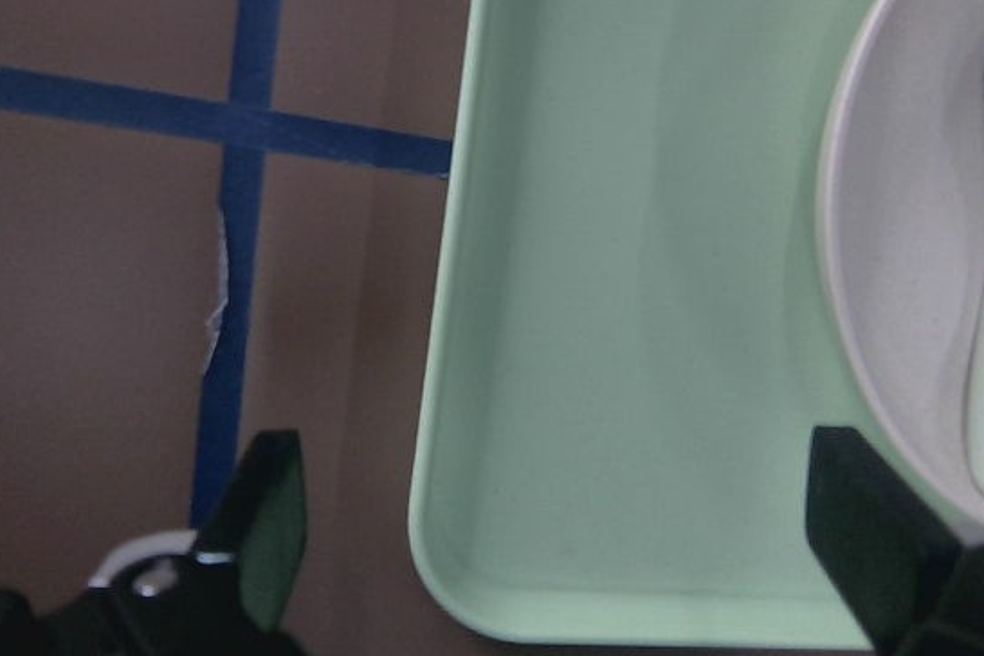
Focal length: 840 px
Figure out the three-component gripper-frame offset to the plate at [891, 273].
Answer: Right 10.2 cm; up 1.4 cm; forward 9.1 cm.
